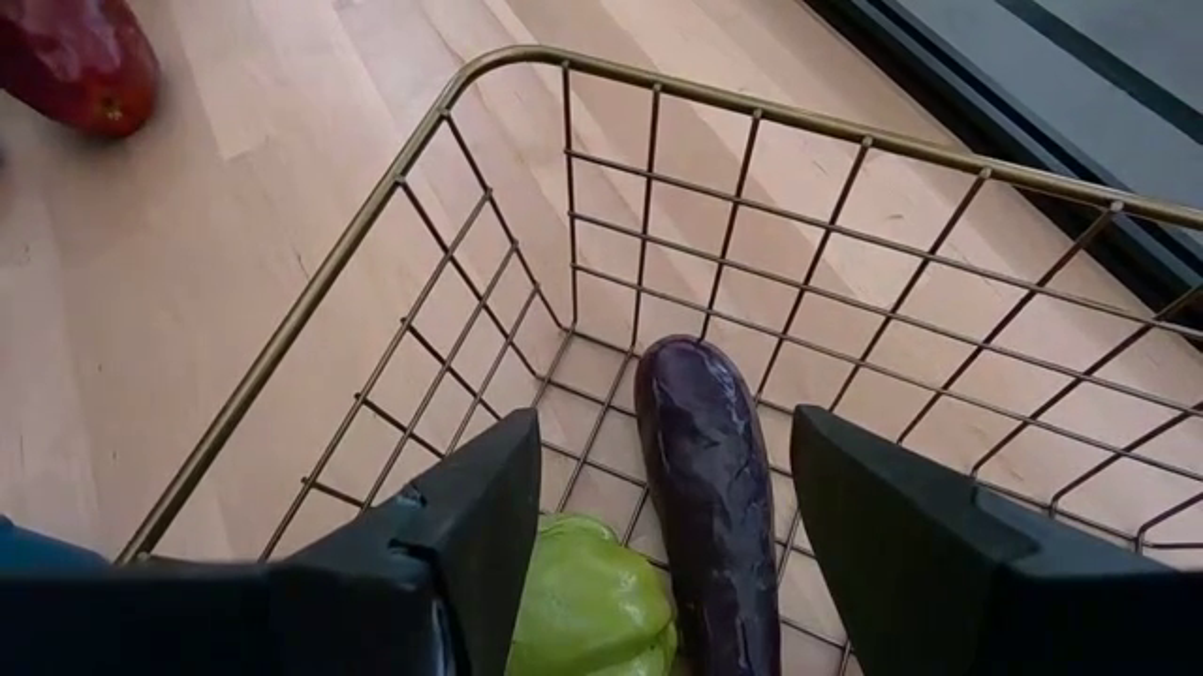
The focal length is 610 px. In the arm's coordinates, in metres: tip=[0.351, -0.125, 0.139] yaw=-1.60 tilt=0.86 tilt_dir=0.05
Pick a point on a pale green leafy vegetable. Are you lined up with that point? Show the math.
Pale green leafy vegetable: pixel (574, 611)
Spot straight below the gripper: (660, 541)
Gap right in the image ≈ -0.025 m
Gap up in the image ≈ -0.022 m
Image right, in the arm's axes = (cos(yaw), sin(yaw)) = (cos(-1.60), sin(-1.60)) = (-0.029, -1.000)
Image up, in the arm's axes = (-sin(yaw), cos(yaw)) = (1.000, -0.029)
Move = gap right × image right + gap up × image up = -0.025 × (-0.029, -1.000) + (-0.022) × (1.000, -0.029) = (-0.021, 0.026) m
Goal = tip + move = (0.351, -0.125) + (-0.021, 0.026) = (0.330, -0.099) m
Distance to move = √((-0.021)² + 0.026²) = 0.033 m
Lined up (within 0.02 m)? 0.033 ≥ 0.02, so no
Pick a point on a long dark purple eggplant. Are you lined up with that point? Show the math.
Long dark purple eggplant: pixel (713, 492)
Spot straight below the gripper: (660, 541)
Gap right in the image ≈ 0.017 m
Gap up in the image ≈ 0.011 m
Image right, in the arm's axes = (cos(yaw), sin(yaw)) = (cos(-1.60), sin(-1.60)) = (-0.029, -1.000)
Image up, in the arm's axes = (-sin(yaw), cos(yaw)) = (1.000, -0.029)
Move = gap right × image right + gap up × image up = 0.017 × (-0.029, -1.000) + 0.011 × (1.000, -0.029) = (0.011, -0.017) m
Goal = tip + move = (0.351, -0.125) + (0.011, -0.017) = (0.362, -0.142) m
Distance to move = √(0.011² + (-0.017)²) = 0.02025 m
Lined up (within 0.02 m)? 0.02025 ≥ 0.02, so no
